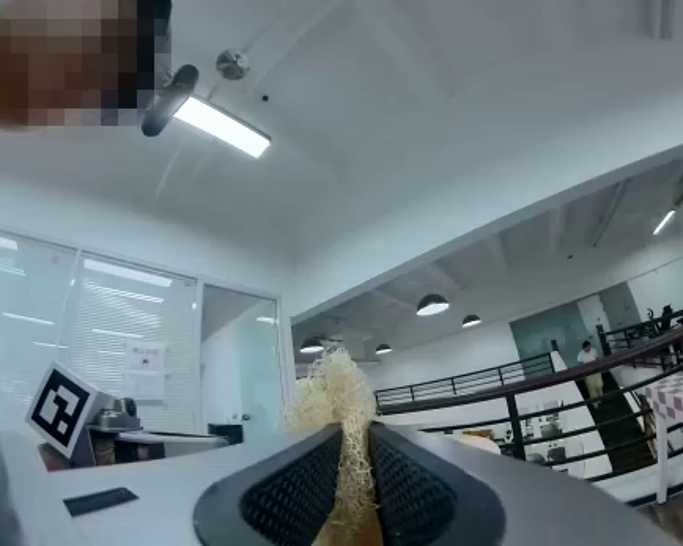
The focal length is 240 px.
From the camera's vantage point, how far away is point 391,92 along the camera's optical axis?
7.079 feet

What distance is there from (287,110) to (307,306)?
2.126 m

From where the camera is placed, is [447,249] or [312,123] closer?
[447,249]

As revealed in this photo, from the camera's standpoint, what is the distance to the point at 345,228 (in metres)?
2.714

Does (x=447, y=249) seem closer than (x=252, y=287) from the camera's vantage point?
Yes

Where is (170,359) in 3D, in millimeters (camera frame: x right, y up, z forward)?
(-1407, -664, 1625)

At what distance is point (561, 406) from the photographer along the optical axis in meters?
1.006

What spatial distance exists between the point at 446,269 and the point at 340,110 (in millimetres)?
4588

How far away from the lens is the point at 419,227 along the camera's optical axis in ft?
6.693

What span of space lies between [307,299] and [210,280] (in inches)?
43.01

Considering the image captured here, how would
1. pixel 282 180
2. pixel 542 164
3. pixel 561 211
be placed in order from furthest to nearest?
pixel 561 211
pixel 282 180
pixel 542 164

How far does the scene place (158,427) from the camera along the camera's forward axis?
1295mm

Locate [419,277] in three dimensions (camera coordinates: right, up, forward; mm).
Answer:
(1933, -96, 5679)

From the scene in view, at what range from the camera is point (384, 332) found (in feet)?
26.041

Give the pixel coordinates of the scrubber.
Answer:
(337, 408)

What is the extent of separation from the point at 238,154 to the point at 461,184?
89.68 inches

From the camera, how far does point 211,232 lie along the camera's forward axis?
97.47 inches

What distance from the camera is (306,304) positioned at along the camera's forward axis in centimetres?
274.4
